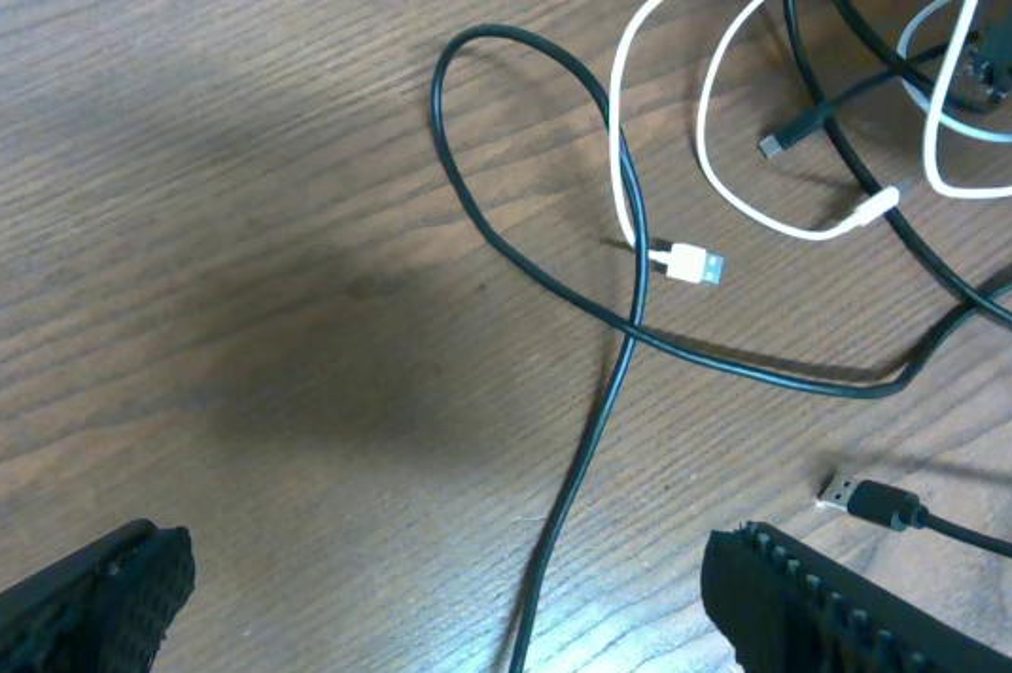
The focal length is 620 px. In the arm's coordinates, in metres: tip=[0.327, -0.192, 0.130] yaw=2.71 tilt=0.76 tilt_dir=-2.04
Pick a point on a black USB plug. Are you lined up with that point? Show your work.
Black USB plug: at (874, 501)
Going straight down, the gripper lands at: (435, 543)
Error right in the image ~ 0.155 m
Error up in the image ~ 0.015 m
Image right, in the arm's axes = (cos(yaw), sin(yaw)) = (cos(2.71), sin(2.71)) = (-0.908, 0.418)
Image up, in the arm's axes = (-sin(yaw), cos(yaw)) = (-0.418, -0.908)
Move = error right * image right + error up * image up = 0.155 * (-0.908, 0.418) + 0.015 * (-0.418, -0.908) = (-0.147, 0.051) m
New position = tip + move = (0.327, -0.192) + (-0.147, 0.051) = (0.180, -0.141) m
Distance to move = sqrt((-0.147)**2 + 0.051**2) = 0.156 m
Lined up (within 0.02 m)? 0.156 >= 0.02, so no
